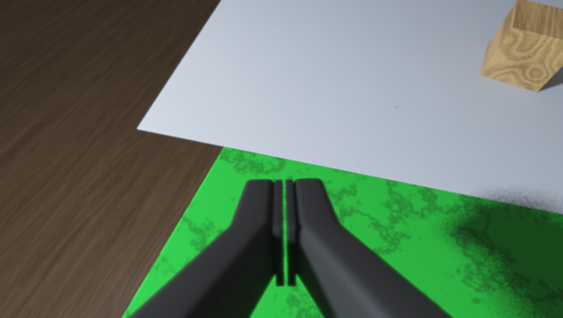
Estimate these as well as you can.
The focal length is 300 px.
What's the image-vertical offset of the block near (526, 46) from the gripper's line in the wrist camera?
(a) 3.1 cm down
(b) 3.1 cm up
-> (b)
Am I closer to pixel (550, 73) or to pixel (473, 265)?
(a) pixel (473, 265)
(b) pixel (550, 73)
-> (a)
What is the depth gap between the gripper fingertips and the block near (526, 46), along the approach direction only?
(a) 14.1 cm
(b) 8.8 cm
-> (a)
Do I correct left or right to get aligned with the block near (526, 46)?
(a) left
(b) right
-> (b)
